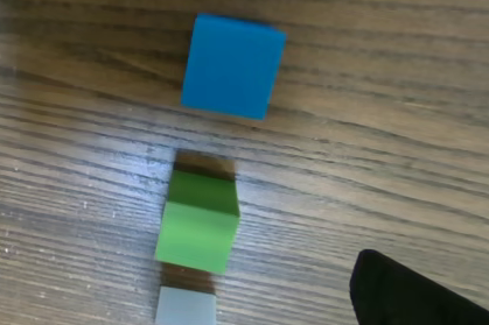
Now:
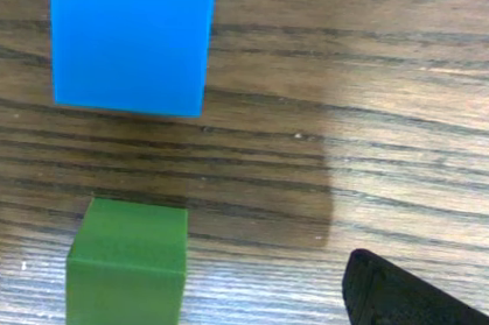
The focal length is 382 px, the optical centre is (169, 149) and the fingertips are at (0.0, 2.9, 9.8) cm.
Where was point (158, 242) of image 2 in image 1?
[221, 199]
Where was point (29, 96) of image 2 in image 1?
[142, 97]
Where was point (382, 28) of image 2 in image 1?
[375, 75]
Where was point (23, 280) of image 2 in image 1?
[113, 225]
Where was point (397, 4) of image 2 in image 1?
[385, 61]
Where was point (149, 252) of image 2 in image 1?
[216, 204]
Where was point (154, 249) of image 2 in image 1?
[219, 203]
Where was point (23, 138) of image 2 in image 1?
[132, 124]
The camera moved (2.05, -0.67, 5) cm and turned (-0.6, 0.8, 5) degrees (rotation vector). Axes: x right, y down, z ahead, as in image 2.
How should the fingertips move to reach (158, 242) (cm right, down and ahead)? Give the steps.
Same point in image 1: (221, 199)
Lens distortion: small
Without the rotation = (221, 199) rotated by (0.6, -0.8, -5) degrees = (219, 190)
Disparity in x = 219 - 158 = 61 px
Pixels from centre = 219 - 169 = 50 px
Depth = (focal length · move right - pixels from centre · move ahead) / disparity = (382 · 2.05 - 50 · 5) / 61 = (783.1 - 250) / 61 = 533.1 / 61 = 8.7 cm
Right of the camera = (x - centre x) · depth / focal length = (158 - 169) · 8.7 / 382 = -0.3 cm
Down from the camera = (y - centre y) · depth / focal length = (242 - 149) · 8.7 / 382 = 2.1 cm
Offset = (right, down, depth) - fingertips = (-0.3, 2.1, 8.7) - (0.0, 2.9, 9.8) = (-0.3, -0.8, -1.1) cm
Would closing now pinch that exact spot? maybe
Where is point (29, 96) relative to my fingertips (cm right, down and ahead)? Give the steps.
Same point in image 1: (142, 97)
Lens distortion: small
Without the rotation = (142, 97) rotated by (0.6, -0.8, -5) degrees = (132, 96)
Disparity in x = 132 - 29 = 103 px
Pixels from centre = 132 - 169 = -37 px
Depth = (focal length · move right - pixels from centre · move ahead) / disparity = (382 · 2.05 - (-37) · 5) / 103 = (783.1 - (-185)) / 103 = 968.1 / 103 = 9.4 cm
Right of the camera = (x - centre x) · depth / focal length = (29 - 169) · 9.4 / 382 = -3.4 cm
Down from the camera = (y - centre y) · depth / focal length = (96 - 149) · 9.4 / 382 = -1.3 cm
Offset = (right, down, depth) - fingertips = (-3.4, -1.3, 9.4) - (0.0, 2.9, 9.8) = (-3.4, -4.2, -0.4) cm
Would closing now pinch that exact spot? no
